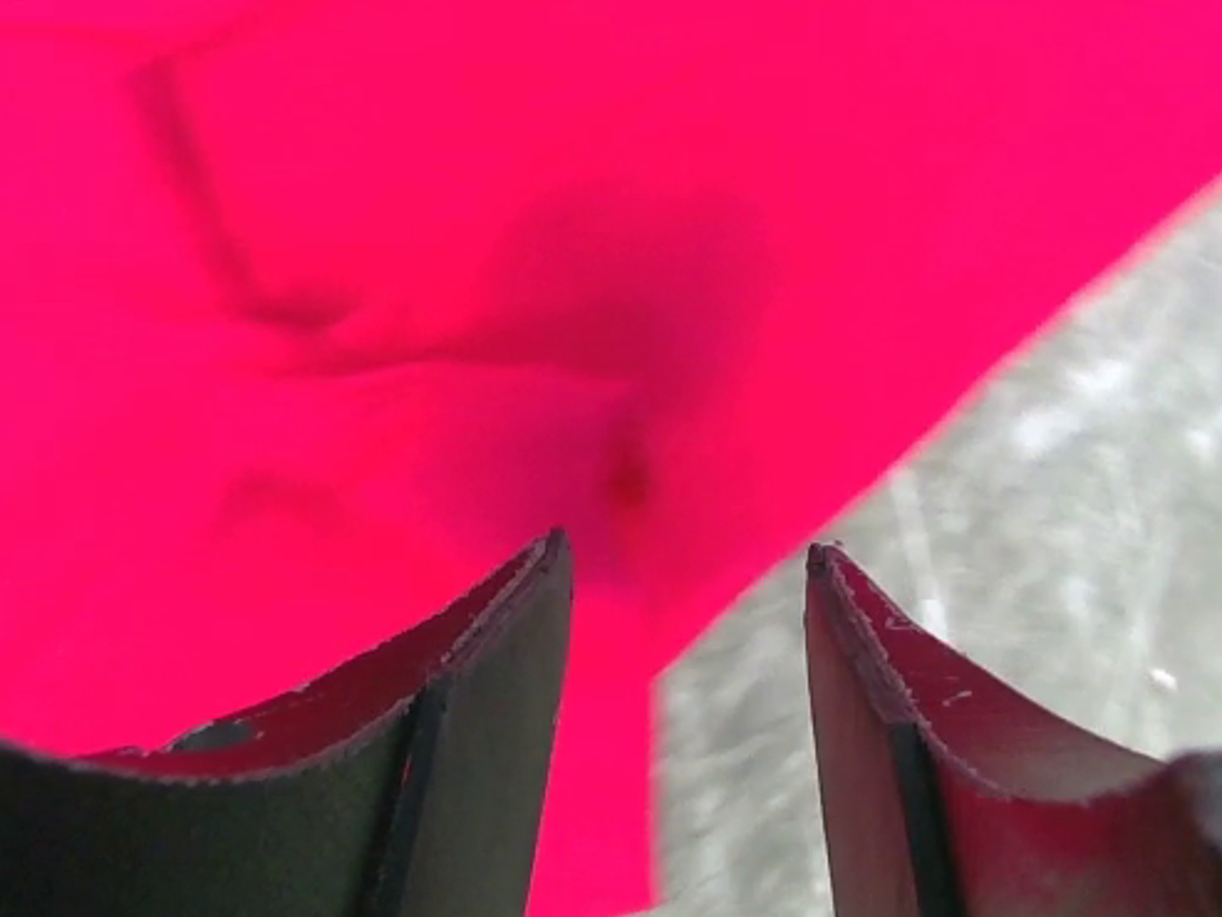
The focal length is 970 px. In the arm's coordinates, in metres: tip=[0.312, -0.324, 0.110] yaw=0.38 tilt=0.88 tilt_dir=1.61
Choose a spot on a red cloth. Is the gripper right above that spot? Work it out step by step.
Red cloth: pixel (417, 206)
Spot straight below the gripper: (560, 497)
Offset right in the image ≈ -0.033 m
Offset up in the image ≈ 0.067 m
Image right, in the arm's axes = (cos(yaw), sin(yaw)) = (cos(0.38), sin(0.38)) = (0.929, 0.371)
Image up, in the arm's axes = (-sin(yaw), cos(yaw)) = (-0.371, 0.929)
Move = offset right × image right + offset up × image up = -0.033 × (0.929, 0.371) + 0.067 × (-0.371, 0.929) = (-0.056, 0.050) m
Target = tip + move = (0.312, -0.324) + (-0.056, 0.050) = (0.256, -0.274) m
Length of the move = √((-0.056)² + 0.050²) = 0.075 m
Lined up (within 0.02 m)? 0.075 ≥ 0.02, so no
